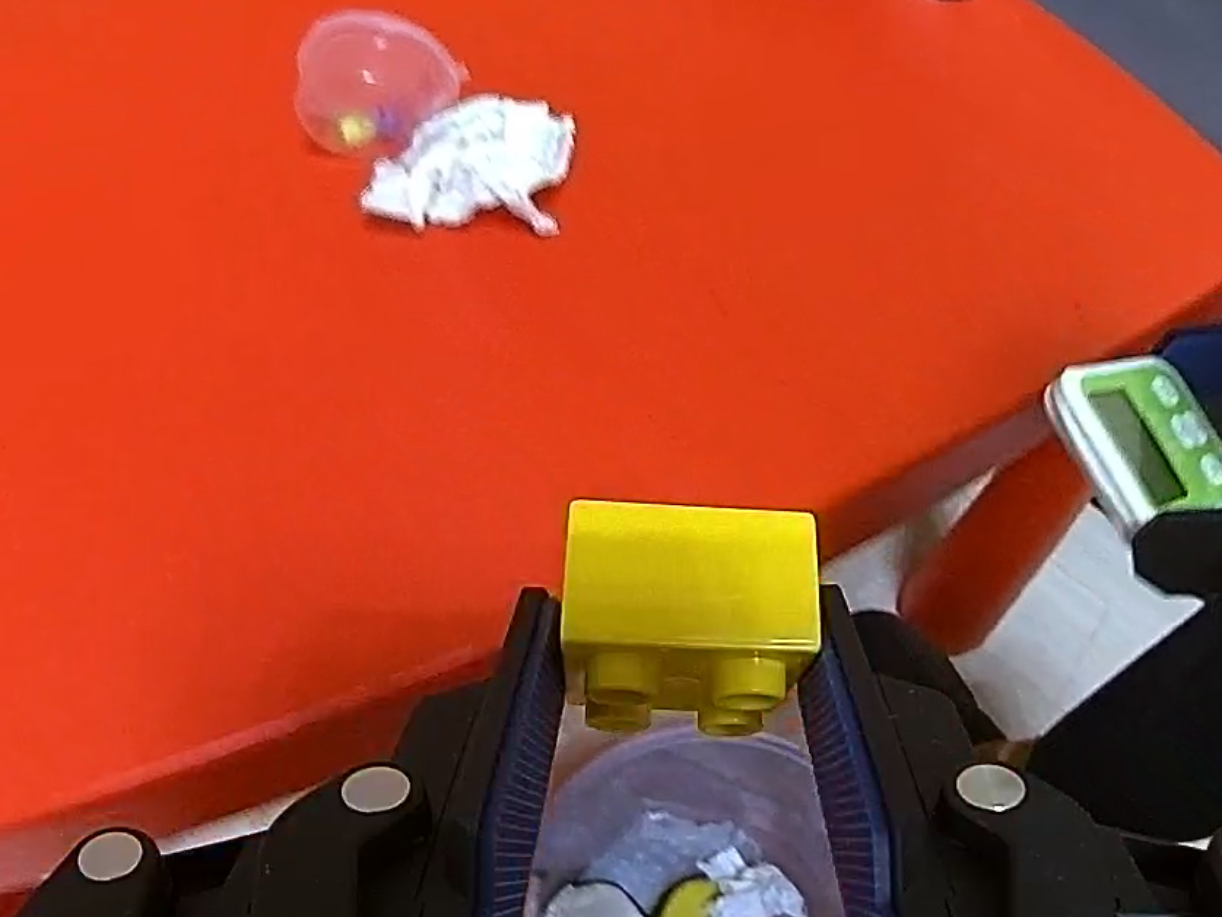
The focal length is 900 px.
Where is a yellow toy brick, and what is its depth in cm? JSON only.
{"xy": [689, 606], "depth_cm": 10.6}
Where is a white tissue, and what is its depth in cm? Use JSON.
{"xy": [488, 151], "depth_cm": 28.7}
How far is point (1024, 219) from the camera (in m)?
0.341
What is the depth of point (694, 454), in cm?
24.4
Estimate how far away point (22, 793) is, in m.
0.153
